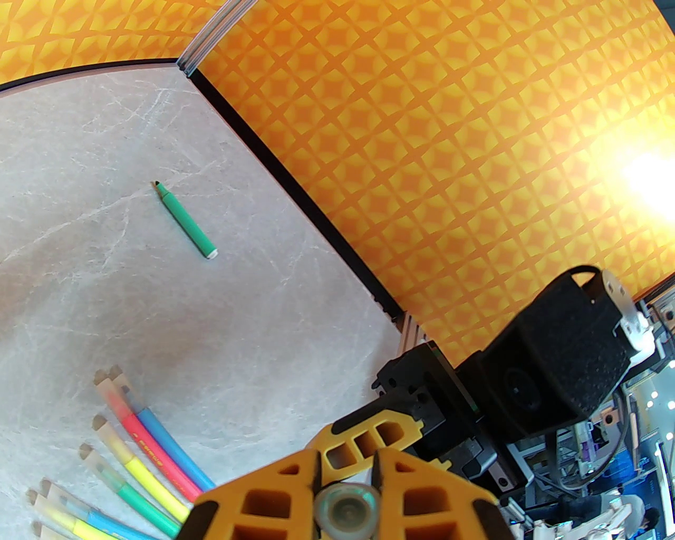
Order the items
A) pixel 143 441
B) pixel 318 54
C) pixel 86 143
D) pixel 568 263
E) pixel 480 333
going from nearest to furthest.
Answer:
pixel 143 441 → pixel 86 143 → pixel 318 54 → pixel 568 263 → pixel 480 333

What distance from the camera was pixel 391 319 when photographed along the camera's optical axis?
70.3 cm

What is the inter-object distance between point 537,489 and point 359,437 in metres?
3.358

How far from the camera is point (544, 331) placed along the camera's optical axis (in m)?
0.094

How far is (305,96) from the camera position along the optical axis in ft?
1.940

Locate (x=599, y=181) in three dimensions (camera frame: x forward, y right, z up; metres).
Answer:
(0.501, 0.498, 0.195)

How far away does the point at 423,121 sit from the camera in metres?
0.560

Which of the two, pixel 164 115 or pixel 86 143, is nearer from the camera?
pixel 86 143

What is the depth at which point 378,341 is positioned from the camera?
0.609 m

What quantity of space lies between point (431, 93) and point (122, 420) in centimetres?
63.2

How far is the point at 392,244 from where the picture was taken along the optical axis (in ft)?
2.277

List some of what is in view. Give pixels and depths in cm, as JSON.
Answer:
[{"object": "cap", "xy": [345, 509], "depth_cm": 6.5}]

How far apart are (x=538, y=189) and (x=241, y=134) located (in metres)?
0.566

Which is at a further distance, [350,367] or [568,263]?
[568,263]

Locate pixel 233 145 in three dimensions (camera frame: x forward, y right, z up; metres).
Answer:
(0.554, -0.175, 0.237)

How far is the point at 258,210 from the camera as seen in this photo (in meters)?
0.520

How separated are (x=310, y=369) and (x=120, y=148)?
38.0cm

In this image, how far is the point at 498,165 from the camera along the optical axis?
558 millimetres
